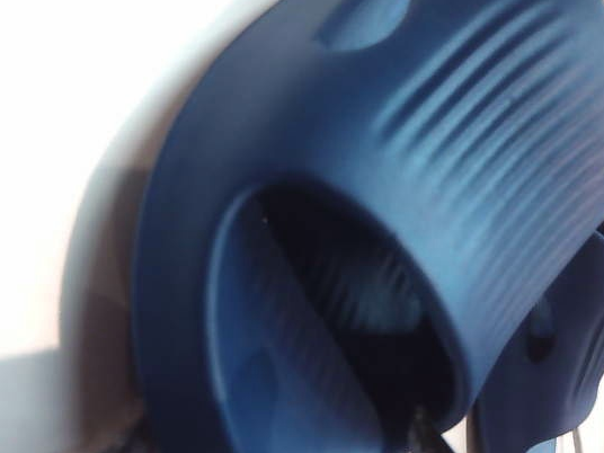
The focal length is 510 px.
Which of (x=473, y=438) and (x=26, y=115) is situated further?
(x=473, y=438)

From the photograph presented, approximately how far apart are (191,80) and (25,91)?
39mm

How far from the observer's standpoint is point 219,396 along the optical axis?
9.0 centimetres

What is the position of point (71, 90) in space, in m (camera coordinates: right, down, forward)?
(-0.045, -0.027, 0.105)

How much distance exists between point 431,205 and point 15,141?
79 mm

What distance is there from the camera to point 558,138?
120 mm

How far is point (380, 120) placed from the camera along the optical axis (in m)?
0.098

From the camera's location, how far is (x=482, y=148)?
0.355 ft

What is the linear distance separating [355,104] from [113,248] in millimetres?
60

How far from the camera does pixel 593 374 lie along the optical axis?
0.797 ft

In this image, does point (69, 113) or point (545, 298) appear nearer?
point (69, 113)

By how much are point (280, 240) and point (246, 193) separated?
19 millimetres

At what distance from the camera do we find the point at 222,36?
5.30 inches

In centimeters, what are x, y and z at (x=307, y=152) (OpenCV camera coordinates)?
(0.1, -1.4, 9.4)

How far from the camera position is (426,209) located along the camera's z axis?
101 millimetres

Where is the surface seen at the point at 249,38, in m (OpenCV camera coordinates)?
(-0.012, -0.043, 0.117)

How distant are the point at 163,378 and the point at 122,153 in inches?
1.95

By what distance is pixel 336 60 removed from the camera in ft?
0.340

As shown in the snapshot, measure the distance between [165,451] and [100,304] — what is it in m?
0.034

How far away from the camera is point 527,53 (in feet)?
0.367

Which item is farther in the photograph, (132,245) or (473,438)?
(473,438)
